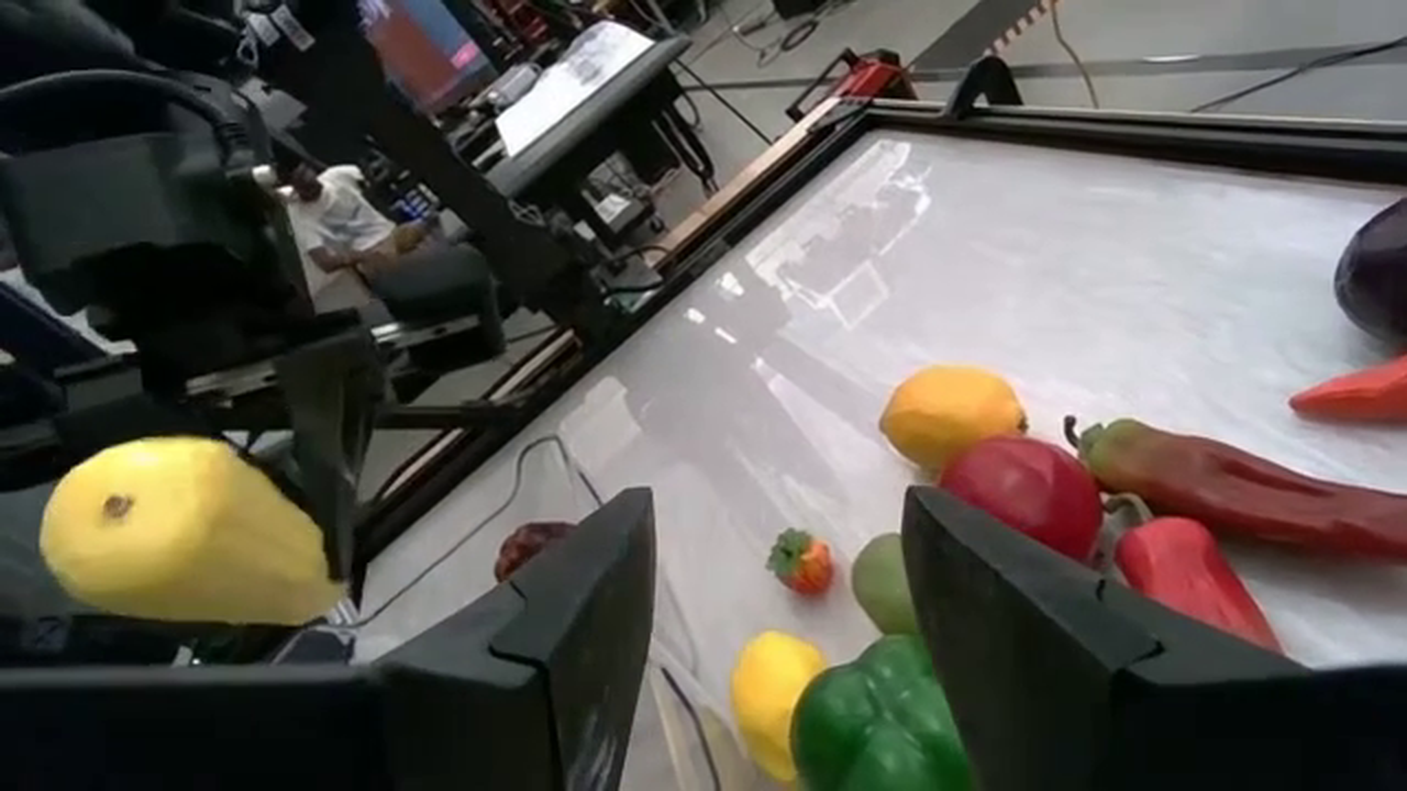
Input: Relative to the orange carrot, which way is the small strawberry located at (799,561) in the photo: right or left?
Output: left
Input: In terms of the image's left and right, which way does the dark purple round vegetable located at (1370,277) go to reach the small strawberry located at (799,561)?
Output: left
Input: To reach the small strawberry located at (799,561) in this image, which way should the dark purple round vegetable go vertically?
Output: down
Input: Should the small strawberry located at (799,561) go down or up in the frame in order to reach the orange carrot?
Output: up
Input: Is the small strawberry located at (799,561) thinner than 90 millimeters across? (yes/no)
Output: yes
